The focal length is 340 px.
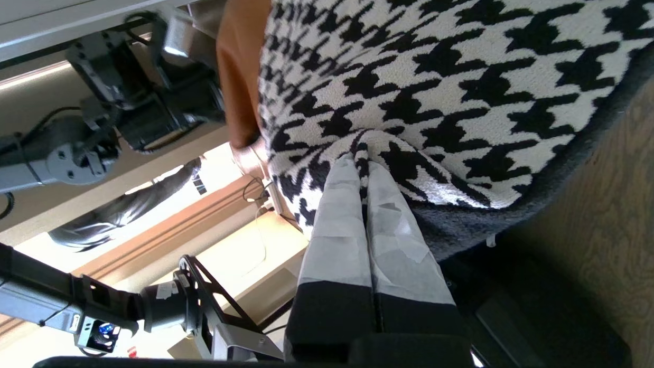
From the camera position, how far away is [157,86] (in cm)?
39.0

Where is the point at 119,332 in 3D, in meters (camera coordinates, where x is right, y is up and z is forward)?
(-0.352, -0.252, 0.565)

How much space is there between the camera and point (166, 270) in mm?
1405

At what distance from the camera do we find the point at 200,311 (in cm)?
62.4

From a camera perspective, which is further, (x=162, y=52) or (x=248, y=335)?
(x=248, y=335)

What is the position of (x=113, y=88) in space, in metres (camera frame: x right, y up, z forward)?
(-0.227, 0.101, 0.358)

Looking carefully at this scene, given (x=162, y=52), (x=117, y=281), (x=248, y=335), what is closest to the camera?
(x=162, y=52)

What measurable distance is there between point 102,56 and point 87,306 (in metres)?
0.410

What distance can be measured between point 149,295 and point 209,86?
0.427 meters

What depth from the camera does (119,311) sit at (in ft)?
1.890

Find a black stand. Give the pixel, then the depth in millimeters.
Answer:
(189,308), 631 millimeters

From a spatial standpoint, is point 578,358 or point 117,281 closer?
point 578,358

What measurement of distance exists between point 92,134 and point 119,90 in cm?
6.7

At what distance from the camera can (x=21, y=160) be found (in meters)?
0.375

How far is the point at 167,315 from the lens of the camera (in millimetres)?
611

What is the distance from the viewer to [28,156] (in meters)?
0.376

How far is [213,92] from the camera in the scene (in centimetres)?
41.1

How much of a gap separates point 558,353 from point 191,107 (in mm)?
544
